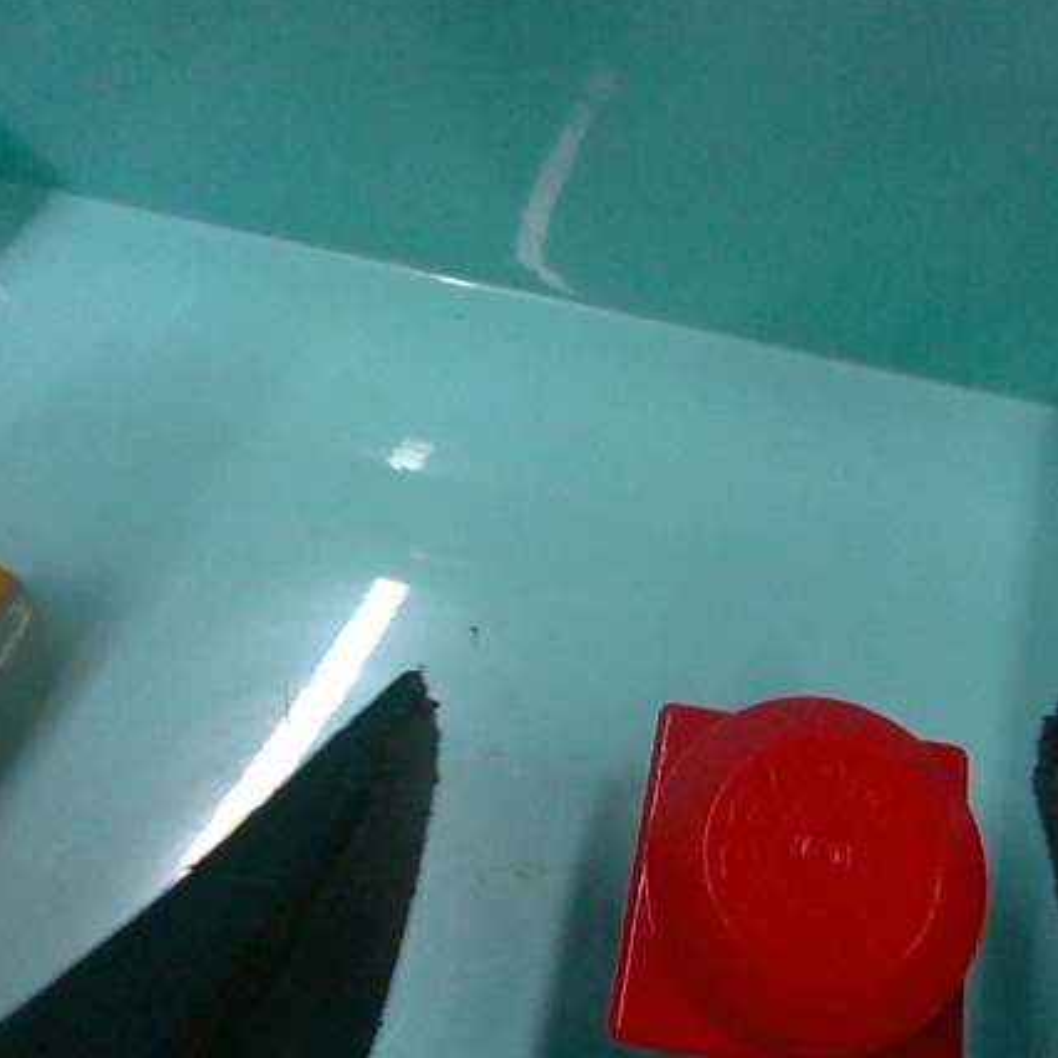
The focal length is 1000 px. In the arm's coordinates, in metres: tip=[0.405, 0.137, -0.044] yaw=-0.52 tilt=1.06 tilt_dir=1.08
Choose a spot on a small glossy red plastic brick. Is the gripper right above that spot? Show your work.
Small glossy red plastic brick: pixel (803, 885)
Where the gripper would land: (727, 714)
Offset right in the picture ≈ 0.005 m
Offset up in the picture ≈ -0.019 m
Picture right, in the arm's axes = (cos(yaw), sin(yaw)) = (cos(-0.52), sin(-0.52)) = (0.868, -0.497)
Picture up, in the arm's axes = (-sin(yaw), cos(yaw)) = (0.497, 0.868)
Move = offset right · picture right + offset up · picture up = 0.005 · (0.868, -0.497) + (-0.019) · (0.497, 0.868) = (-0.005, -0.019) m
Goal = tip + move = (0.405, 0.137) + (-0.005, -0.019) = (0.400, 0.118) m
Length of the move = √((-0.005)² + (-0.019)²) = 0.01965 m
Lined up (within 0.02 m)? 0.01965 < 0.02, so yes
